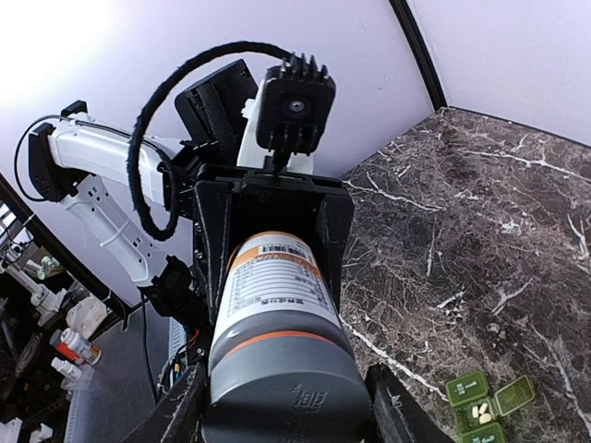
Prompt: Tell me the distance from the viewpoint to the surface at (259, 162).
Response: 20.2 centimetres

Prompt: is the surface at (439, 83) further away than 110 centimetres from cam
Response: no

Prompt: Is the surface at (476, 159) at less than 30 centimetres from the camera?
Response: no

